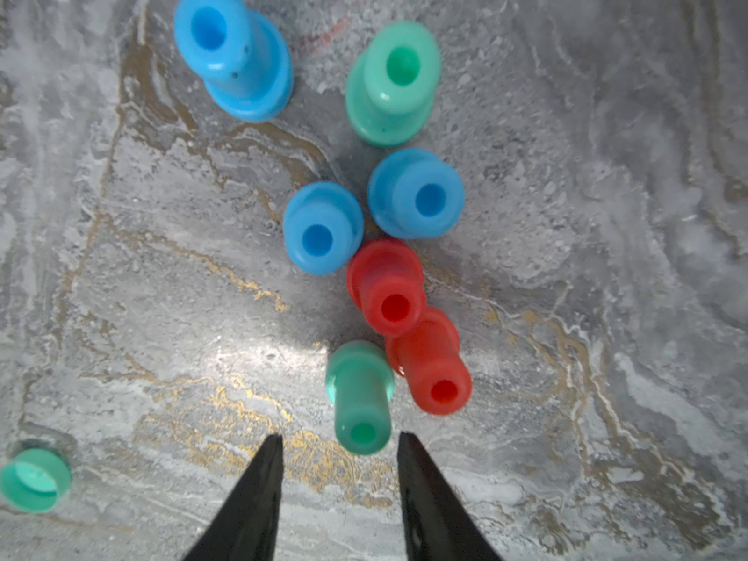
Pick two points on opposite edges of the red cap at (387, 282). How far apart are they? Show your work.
Actual span ≈ 3.0 cm
Edge pixels: (363, 246), (415, 324)
Span in the image = √((415 - 363)² + (324 - 246)²) = 94 px
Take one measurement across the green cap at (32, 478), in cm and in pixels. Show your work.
Actual span ≈ 2.6 cm
Edge pixels: (13, 459), (56, 502)
Span in the image = √((56 - 13)² + (502 - 459)²) = 61 px
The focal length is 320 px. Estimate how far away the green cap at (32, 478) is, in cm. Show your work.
Distance from the camera = focal length × actual span / span in the image = 320 × 2.6 / 61 = 13.6 cm
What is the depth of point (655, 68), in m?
0.101
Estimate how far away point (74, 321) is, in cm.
12.4
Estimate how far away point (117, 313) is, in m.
0.123
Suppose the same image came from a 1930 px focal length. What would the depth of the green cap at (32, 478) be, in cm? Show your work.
Distance from the camera = focal length × actual span / span in the image = 1930 × 2.6 / 61 = 82.3 cm
